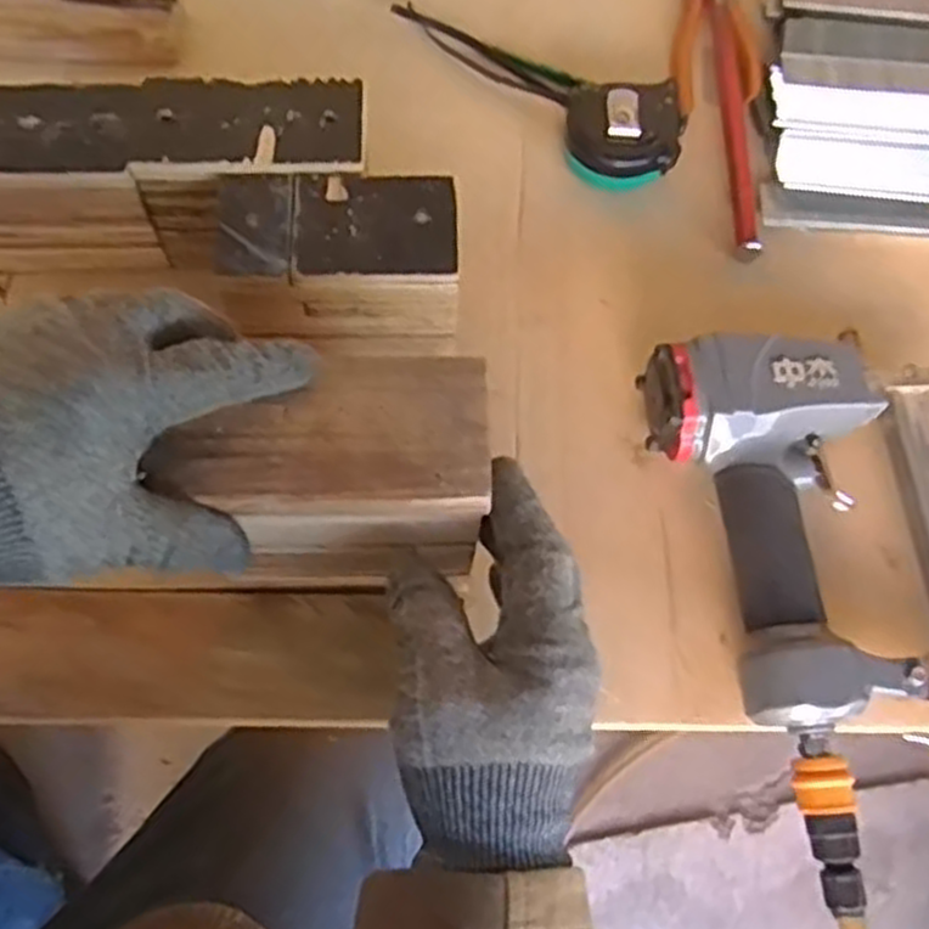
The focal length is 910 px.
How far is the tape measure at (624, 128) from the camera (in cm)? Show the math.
Opposite edges: (564, 132), (683, 132)
Actual size ≈ 7.3 cm
Apparent size = 683 - 564 = 119 px
Depth = focal length × actual size / apparent size = 910 × 7.3 / 119 = 55.8 cm
